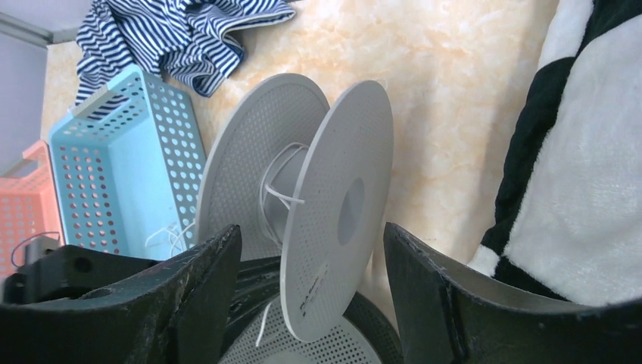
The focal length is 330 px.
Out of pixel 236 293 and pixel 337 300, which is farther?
pixel 337 300

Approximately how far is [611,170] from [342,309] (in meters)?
0.194

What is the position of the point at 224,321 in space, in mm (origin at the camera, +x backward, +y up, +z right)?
(-122, -51, -36)

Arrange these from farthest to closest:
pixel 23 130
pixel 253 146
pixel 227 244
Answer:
pixel 23 130, pixel 253 146, pixel 227 244

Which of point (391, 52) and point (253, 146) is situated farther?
point (391, 52)

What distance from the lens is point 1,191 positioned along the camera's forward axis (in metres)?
0.558

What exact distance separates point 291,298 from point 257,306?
26mm

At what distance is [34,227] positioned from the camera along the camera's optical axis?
59.5 cm

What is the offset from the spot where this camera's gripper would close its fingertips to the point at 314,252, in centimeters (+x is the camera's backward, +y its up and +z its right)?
(-5.2, -2.1, 0.0)

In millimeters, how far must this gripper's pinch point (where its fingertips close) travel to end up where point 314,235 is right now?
49

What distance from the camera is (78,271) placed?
134 millimetres

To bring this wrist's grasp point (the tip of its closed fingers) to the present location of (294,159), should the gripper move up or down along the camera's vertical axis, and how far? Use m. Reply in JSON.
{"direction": "up", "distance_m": 0.039}

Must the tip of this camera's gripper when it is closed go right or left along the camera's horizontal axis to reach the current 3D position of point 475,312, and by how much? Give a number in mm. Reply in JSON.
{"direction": "right", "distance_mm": 35}

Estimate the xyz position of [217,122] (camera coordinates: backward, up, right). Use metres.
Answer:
(-0.449, 0.085, -0.142)

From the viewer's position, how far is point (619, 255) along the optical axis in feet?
0.468

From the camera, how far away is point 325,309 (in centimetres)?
23.0

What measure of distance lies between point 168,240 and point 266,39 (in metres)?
0.313

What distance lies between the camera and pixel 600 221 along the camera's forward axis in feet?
0.506

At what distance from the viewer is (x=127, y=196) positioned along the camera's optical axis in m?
0.516

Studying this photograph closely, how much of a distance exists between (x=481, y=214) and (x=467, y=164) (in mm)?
50

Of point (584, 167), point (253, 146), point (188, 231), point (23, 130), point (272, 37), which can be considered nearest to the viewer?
point (584, 167)

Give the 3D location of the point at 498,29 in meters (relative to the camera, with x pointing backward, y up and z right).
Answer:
(-0.312, 0.149, 0.171)

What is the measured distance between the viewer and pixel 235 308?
18.2cm

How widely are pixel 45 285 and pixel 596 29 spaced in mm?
323

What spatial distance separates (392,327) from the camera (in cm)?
33.3

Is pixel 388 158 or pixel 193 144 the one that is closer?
pixel 388 158

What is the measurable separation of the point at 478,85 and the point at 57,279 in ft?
1.135
